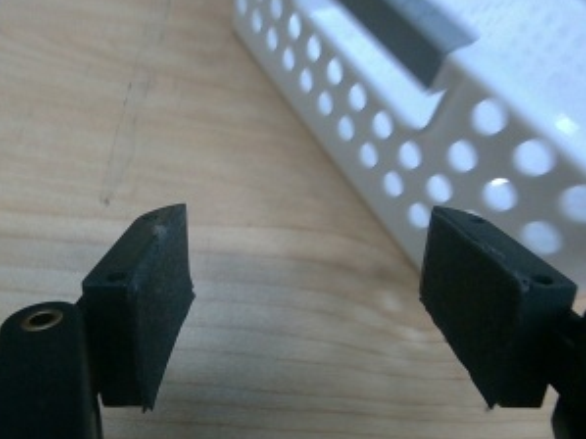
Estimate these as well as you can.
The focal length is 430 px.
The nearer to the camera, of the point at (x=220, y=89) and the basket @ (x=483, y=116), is the basket @ (x=483, y=116).
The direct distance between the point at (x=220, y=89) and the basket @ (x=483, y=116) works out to 13.4 centimetres.
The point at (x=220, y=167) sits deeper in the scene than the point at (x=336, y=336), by 3.0 centimetres.
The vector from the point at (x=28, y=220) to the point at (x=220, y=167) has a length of 7.4 centimetres.
